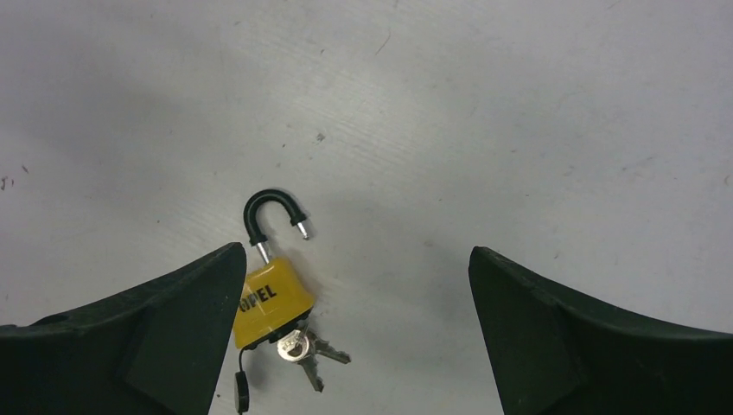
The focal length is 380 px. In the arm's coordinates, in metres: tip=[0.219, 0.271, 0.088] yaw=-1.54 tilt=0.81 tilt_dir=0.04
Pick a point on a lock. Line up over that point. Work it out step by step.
Lock: pixel (276, 302)
Where the gripper would land: (358, 228)
Error right in the picture ≈ -0.046 m
Error up in the picture ≈ -0.040 m
Picture right, in the arm's axes = (cos(yaw), sin(yaw)) = (cos(-1.54), sin(-1.54)) = (0.031, -1.000)
Picture up, in the arm's axes = (-sin(yaw), cos(yaw)) = (1.000, 0.031)
Move = error right × picture right + error up × picture up = -0.046 × (0.031, -1.000) + (-0.040) × (1.000, 0.031) = (-0.041, 0.045) m
Target = tip + move = (0.219, 0.271) + (-0.041, 0.045) = (0.178, 0.316) m
Distance to move = √((-0.041)² + 0.045²) = 0.061 m
Lined up before moving (within 0.02 m)? 0.061 ≥ 0.02, so no
